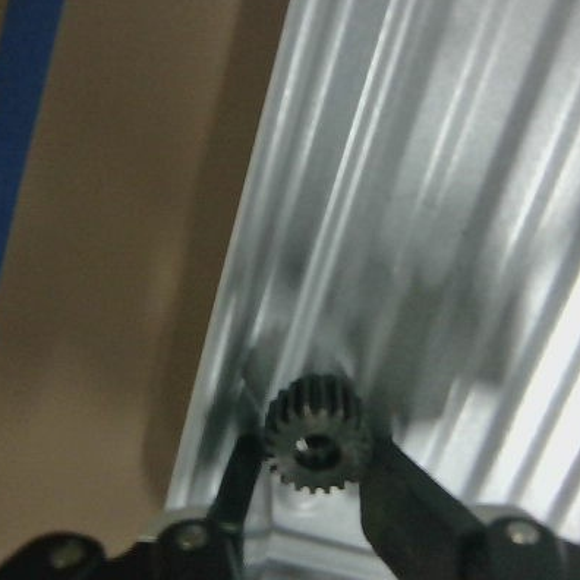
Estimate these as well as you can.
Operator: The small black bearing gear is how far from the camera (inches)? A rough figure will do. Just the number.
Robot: 6
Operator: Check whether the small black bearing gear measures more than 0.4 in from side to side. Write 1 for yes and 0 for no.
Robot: 1
